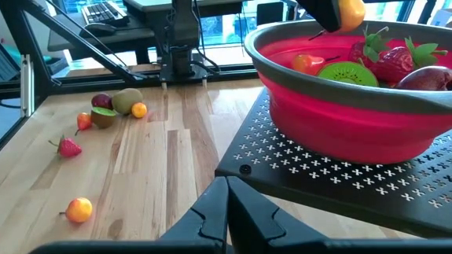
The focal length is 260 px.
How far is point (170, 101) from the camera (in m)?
0.61
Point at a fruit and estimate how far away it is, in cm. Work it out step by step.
Position in the image: (348, 12)
Edge pixels: (340, 15), (364, 15)
Size in pixels = 364 - 340 = 24 px
True size ≈ 2.2 cm
Distance from the camera = focal length · true size / size in pixels = 260 · 2.2 / 24 = 23.8 cm
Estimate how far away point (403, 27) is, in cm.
25.9
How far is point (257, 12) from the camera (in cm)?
329.9
